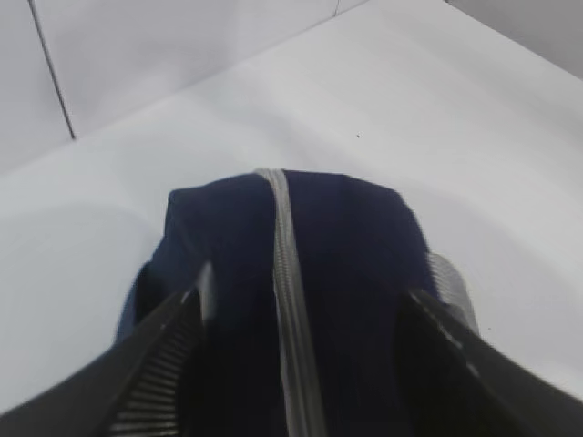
### Figure out whether the spot at pixel [142, 109] or the spot at pixel [511, 41] is nearer the camera.
The spot at pixel [142, 109].

### What's the range from the camera to the spot at pixel [185, 320] (mm)?
102 mm.

### Say whether the spot at pixel [480, 274] sits closer to the lens than the spot at pixel [107, 423] does. (yes/no)
No.

